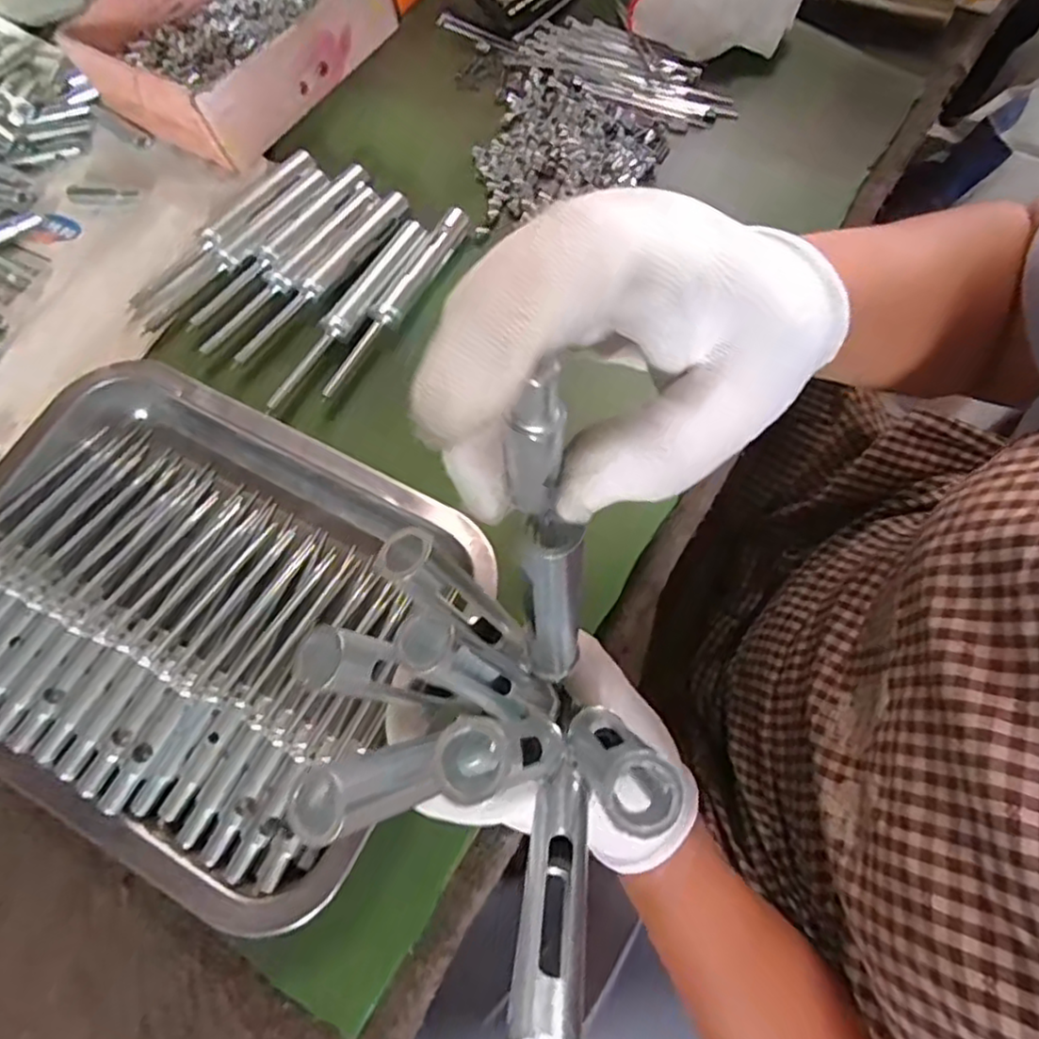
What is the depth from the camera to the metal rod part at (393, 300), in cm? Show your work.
Edges: (465, 214), (321, 400)
True size parallel to the image plane ≈ 14.1 cm
Size in the image = sqrt((465 - 321)^2 + (400 - 214)^2) = 235 px
Focal length ≈ 660 px
Depth = focal length * true size / size in the image = 660 * 14.1 / 235 = 39.6 cm
